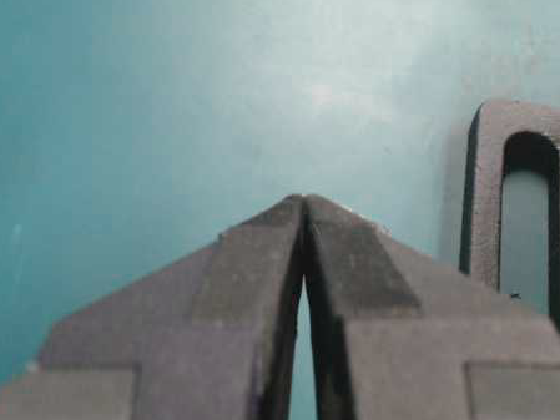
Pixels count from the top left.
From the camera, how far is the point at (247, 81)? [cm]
around 26.1 centimetres

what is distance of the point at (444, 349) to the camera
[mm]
around 81 millimetres

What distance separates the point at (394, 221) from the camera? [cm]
around 23.3 centimetres

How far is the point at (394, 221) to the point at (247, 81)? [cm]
around 6.9 centimetres

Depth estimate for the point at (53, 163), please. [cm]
around 23.7 centimetres

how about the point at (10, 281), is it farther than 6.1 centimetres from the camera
yes

